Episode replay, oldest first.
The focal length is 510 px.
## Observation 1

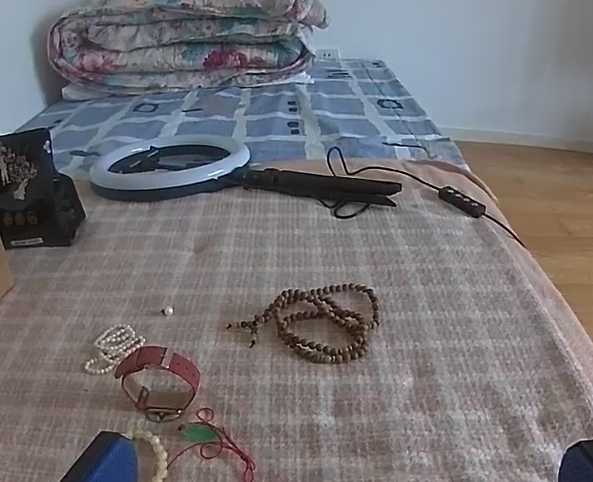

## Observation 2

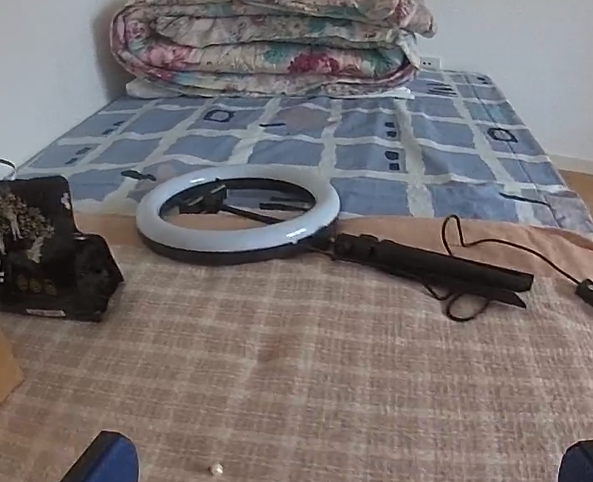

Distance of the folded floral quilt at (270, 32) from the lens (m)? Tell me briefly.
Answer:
Depth: 1.11 meters.
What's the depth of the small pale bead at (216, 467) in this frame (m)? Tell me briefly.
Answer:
I'd estimate 0.32 meters.
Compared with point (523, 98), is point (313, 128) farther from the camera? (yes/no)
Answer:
No
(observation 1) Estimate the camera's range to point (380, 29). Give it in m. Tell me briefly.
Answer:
That's 1.71 meters.
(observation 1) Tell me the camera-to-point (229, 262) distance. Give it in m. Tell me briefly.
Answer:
Roughly 0.55 meters from the viewpoint.
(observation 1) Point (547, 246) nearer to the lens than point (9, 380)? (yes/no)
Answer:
No
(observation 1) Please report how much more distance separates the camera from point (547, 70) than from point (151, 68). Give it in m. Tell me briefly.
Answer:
By about 0.48 meters.
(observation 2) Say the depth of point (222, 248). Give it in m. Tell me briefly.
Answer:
0.53 meters, roughly.
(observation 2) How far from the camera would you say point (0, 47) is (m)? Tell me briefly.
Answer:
Roughly 0.80 meters from the viewpoint.
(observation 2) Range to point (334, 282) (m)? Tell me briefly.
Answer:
Estimated at 0.51 meters.
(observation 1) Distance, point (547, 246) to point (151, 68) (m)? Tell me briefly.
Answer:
Best guess: 1.16 meters.
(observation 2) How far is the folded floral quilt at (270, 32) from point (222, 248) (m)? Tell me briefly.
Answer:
The distance is about 0.76 meters.
